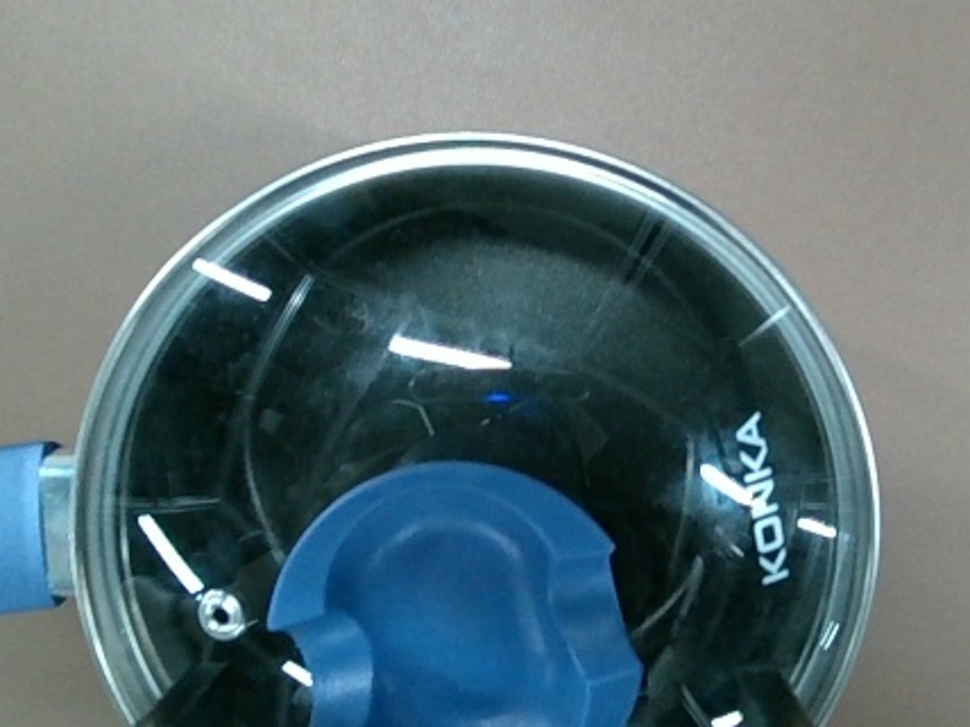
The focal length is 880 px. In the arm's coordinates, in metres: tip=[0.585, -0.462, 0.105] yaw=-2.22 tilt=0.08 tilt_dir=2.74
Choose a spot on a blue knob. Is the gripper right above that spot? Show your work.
Blue knob: at (458, 653)
Going straight down, the gripper lands at: (489, 688)
Offset right in the picture: about -0.004 m
Offset up in the picture: about 0.013 m
Picture right, in the arm's axes = (cos(yaw), sin(yaw)) = (cos(-2.22), sin(-2.22)) = (-0.605, -0.797)
Picture up, in the arm's axes = (-sin(yaw), cos(yaw)) = (0.797, -0.605)
Move = offset right * picture right + offset up * picture up = -0.004 * (-0.605, -0.797) + 0.013 * (0.797, -0.605) = (0.013, -0.005) m
Target = tip + move = (0.585, -0.462) + (0.013, -0.005) = (0.598, -0.467) m
Length of the move = sqrt(0.013^2 + (-0.005)^2) = 0.014 m
Lined up (within 0.02 m)? 0.014 < 0.02, so yes
